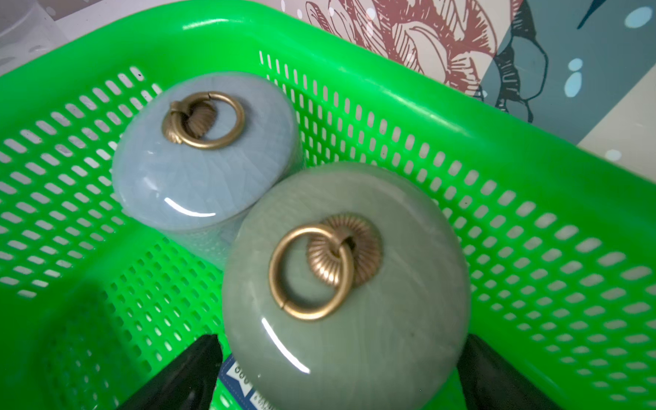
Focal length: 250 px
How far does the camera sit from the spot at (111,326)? About 15.7 cm from the camera.
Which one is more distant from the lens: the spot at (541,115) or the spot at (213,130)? The spot at (541,115), I'd say.
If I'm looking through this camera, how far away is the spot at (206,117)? It's 9.5 cm away.
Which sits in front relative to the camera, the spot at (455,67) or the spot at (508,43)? It's the spot at (508,43).
